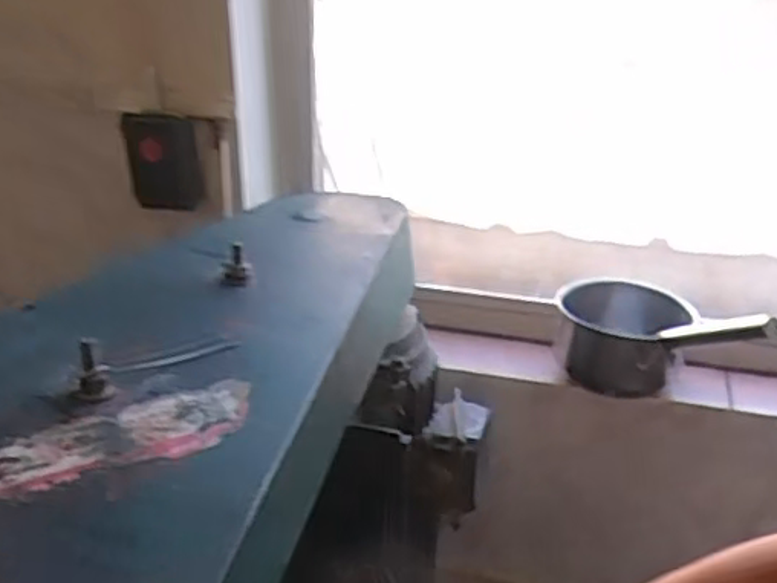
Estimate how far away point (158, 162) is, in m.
1.02
